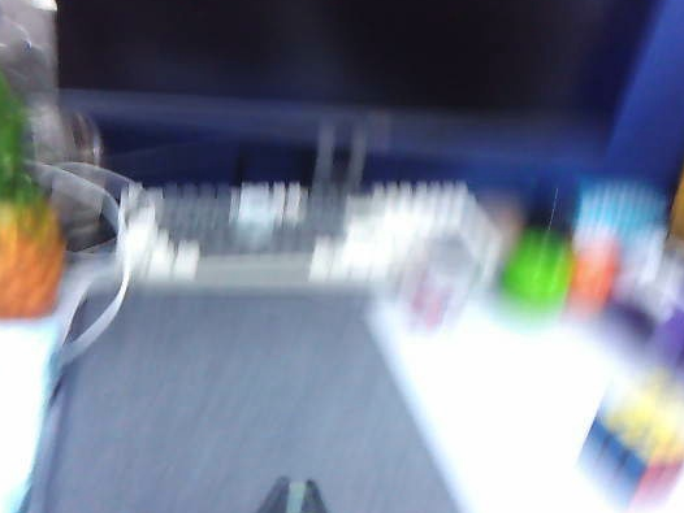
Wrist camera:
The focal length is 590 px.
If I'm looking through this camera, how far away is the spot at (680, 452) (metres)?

Somewhere near 0.463 metres.

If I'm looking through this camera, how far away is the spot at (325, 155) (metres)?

Somewhere near 0.725 metres.

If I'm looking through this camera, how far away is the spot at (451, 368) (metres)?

Somewhere near 0.583 metres.

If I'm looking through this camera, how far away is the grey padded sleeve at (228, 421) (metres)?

Somewhere near 0.446 metres.

